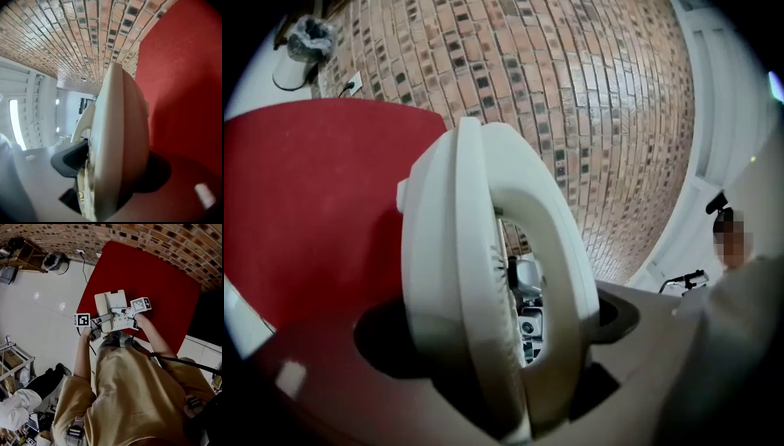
(1) Quick one: depth of the spot at (x=483, y=122)?
1: 29.2 inches 2: 50.7 inches 3: 16.8 inches 4: 9.7 inches
Solution: 3
